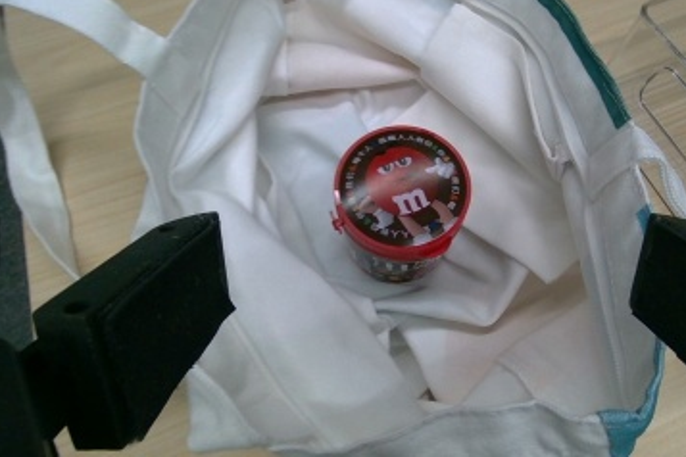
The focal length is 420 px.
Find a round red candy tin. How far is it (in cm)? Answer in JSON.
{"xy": [400, 177], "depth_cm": 19.2}
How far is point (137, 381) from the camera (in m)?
0.064
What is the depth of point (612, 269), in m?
0.170
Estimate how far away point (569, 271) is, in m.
0.256
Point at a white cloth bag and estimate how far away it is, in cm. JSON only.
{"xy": [329, 383], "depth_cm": 17.2}
